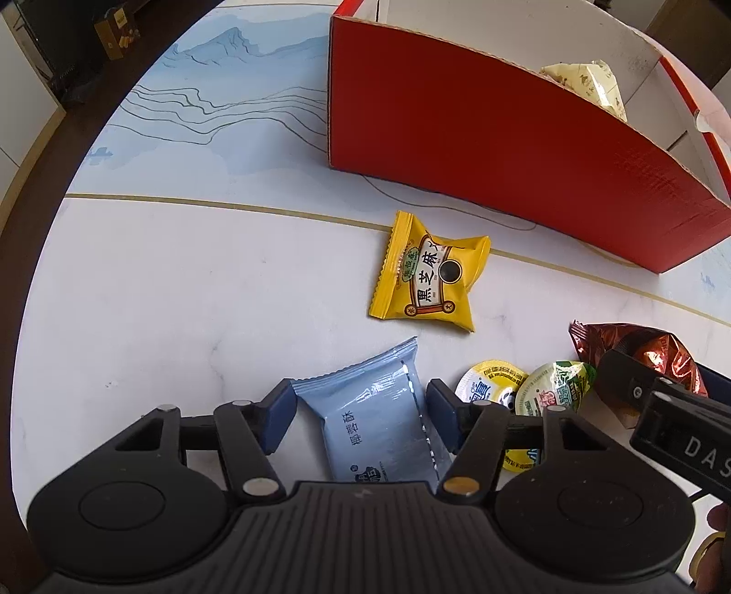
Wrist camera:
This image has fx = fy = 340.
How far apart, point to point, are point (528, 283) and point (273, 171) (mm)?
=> 173 millimeters
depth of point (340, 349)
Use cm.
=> 17.3 centimeters
